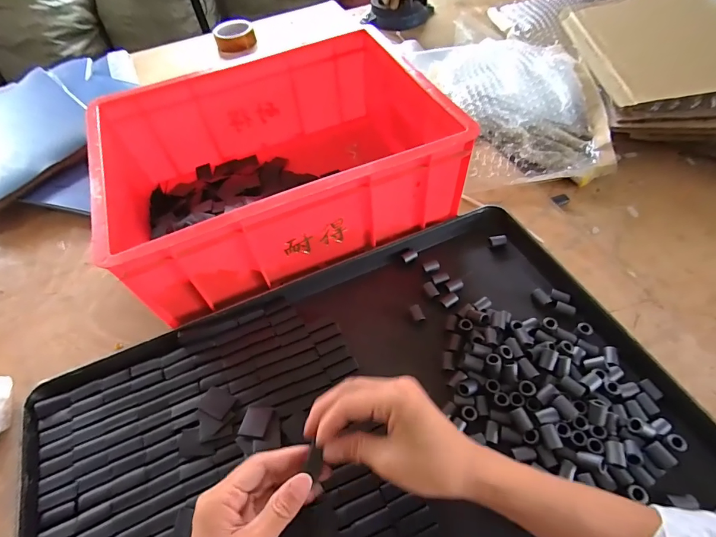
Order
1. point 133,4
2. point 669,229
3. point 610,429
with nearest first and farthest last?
point 610,429 → point 669,229 → point 133,4

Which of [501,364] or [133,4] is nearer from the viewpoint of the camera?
[501,364]

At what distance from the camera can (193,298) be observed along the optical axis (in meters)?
0.43

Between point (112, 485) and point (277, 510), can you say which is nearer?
point (277, 510)

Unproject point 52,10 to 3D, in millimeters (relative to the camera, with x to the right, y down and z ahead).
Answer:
(-1327, -1117, 1721)

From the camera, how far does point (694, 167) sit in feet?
1.80

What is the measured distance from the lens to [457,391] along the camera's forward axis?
38.6 cm

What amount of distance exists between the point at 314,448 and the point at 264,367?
0.14m

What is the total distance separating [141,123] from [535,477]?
0.61 meters

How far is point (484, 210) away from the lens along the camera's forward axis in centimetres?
50.9

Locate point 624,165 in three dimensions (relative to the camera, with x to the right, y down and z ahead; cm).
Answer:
(39.6, -15.2, 58.8)

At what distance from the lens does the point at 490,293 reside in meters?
0.46

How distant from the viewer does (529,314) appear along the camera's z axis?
434 millimetres

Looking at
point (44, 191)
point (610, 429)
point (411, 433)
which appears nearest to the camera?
point (411, 433)

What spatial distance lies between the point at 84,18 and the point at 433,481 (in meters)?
2.39

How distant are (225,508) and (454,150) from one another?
0.38 metres

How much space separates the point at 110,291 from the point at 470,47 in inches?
26.86

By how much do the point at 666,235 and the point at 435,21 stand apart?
66.4 cm

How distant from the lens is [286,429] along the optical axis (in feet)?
1.21

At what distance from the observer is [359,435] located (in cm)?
29.4

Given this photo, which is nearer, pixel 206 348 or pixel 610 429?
pixel 610 429

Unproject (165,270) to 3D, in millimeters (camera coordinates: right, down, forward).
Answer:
(-189, 3, 385)

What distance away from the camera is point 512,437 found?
360mm
